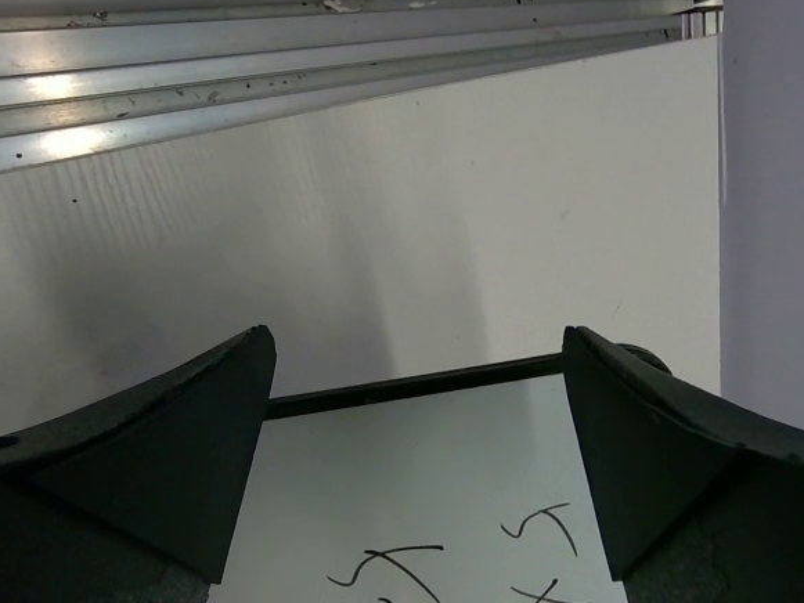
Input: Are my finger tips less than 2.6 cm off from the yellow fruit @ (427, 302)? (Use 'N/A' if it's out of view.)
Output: N/A
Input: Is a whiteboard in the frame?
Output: yes
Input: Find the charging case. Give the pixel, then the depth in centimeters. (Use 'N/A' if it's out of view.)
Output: N/A
